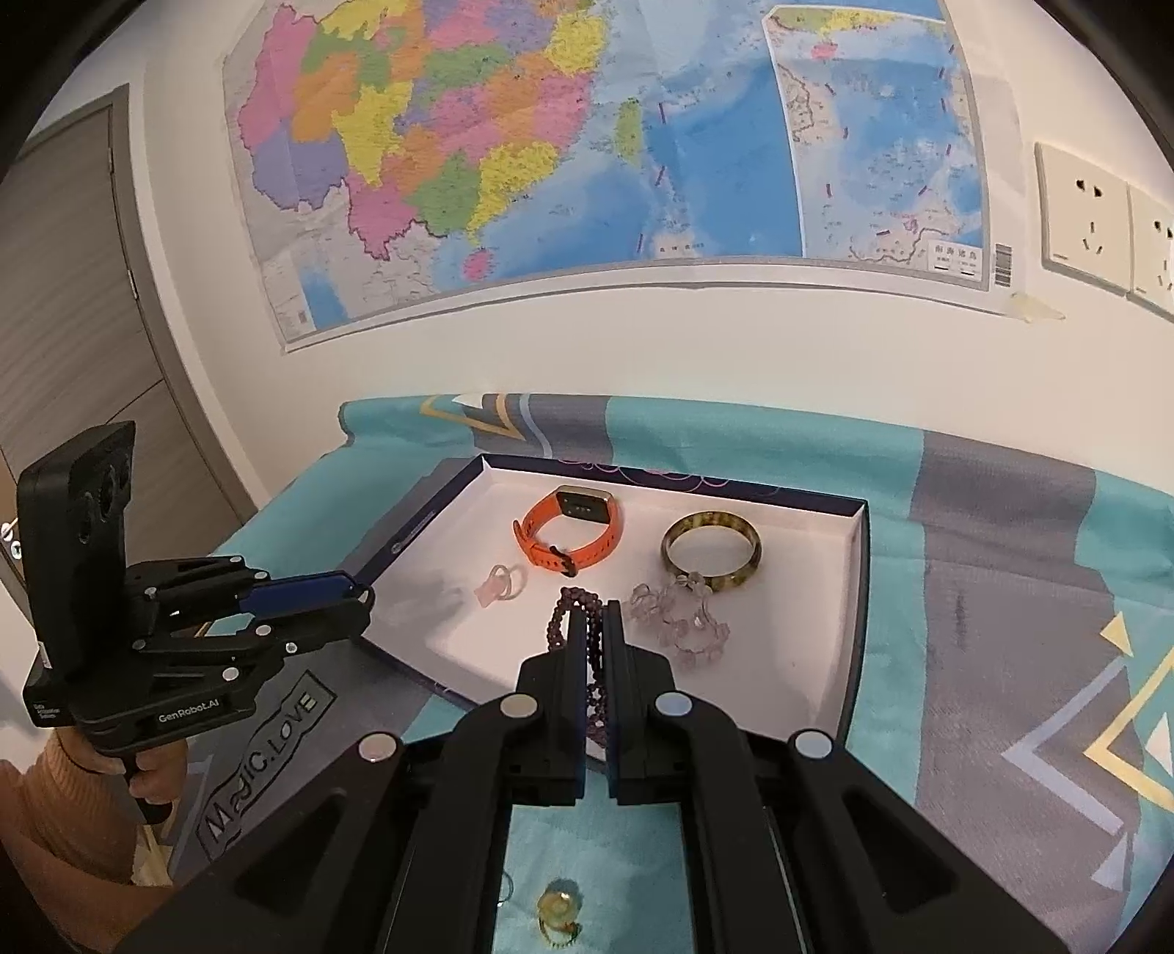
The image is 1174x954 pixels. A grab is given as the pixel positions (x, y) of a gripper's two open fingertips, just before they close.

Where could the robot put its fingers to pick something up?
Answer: [[506, 555], [632, 514]]

